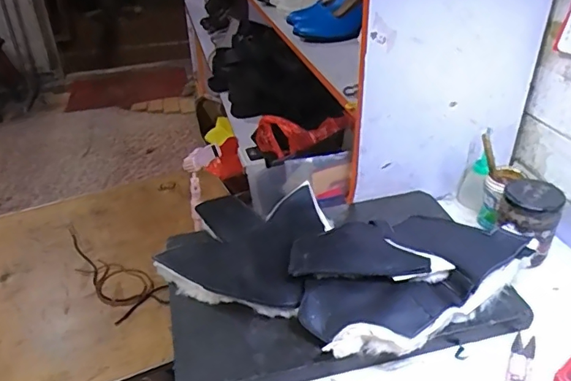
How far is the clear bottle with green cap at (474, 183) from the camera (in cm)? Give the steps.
Opposite edges: (482, 153), (471, 210)
Actual span ≈ 8.3 cm
Span in pixels = sqrt((482 - 471)^2 + (210 - 153)^2) = 58 px
Focal length ≈ 480 px
Depth = focal length * actual span / span in pixels = 480 * 8.3 / 58 = 68.7 cm
